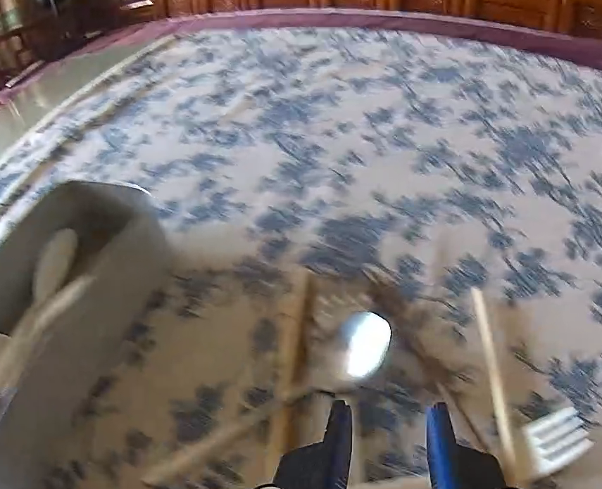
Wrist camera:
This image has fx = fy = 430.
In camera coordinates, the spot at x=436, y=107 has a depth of 403 millimeters.
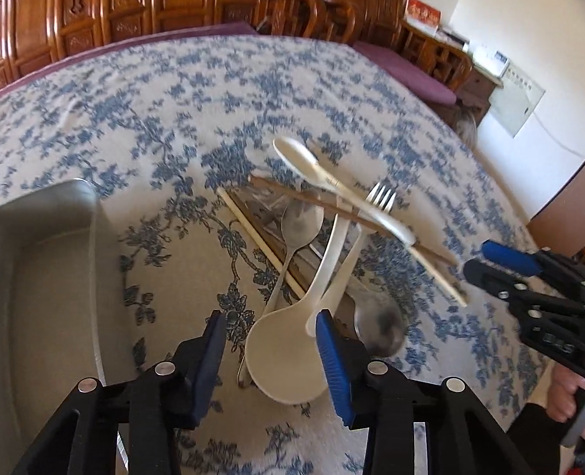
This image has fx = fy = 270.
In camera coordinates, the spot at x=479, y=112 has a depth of 1287 millimeters.
